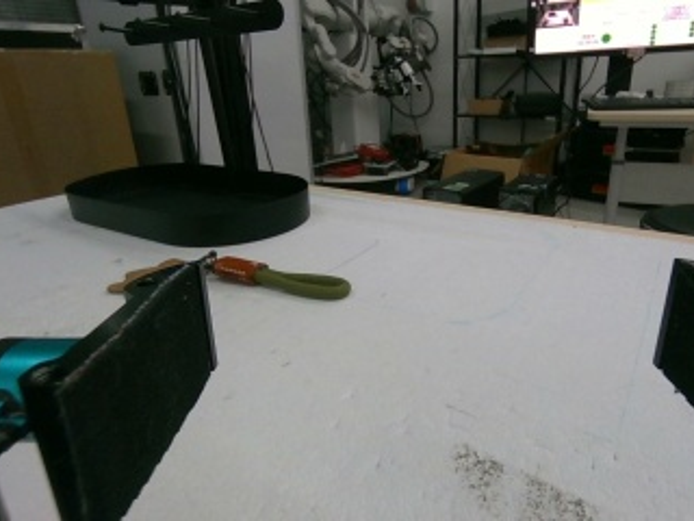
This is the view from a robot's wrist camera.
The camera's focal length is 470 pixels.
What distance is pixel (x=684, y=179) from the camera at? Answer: 1.53m
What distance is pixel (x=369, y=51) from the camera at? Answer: 2.97m
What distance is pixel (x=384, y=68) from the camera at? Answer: 3.03m
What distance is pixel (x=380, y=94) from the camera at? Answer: 3.07m
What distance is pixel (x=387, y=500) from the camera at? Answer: 0.16m
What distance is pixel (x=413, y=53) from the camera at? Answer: 3.09m
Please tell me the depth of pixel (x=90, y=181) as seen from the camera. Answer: 0.57m
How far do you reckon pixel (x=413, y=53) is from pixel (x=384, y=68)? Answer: 0.24m
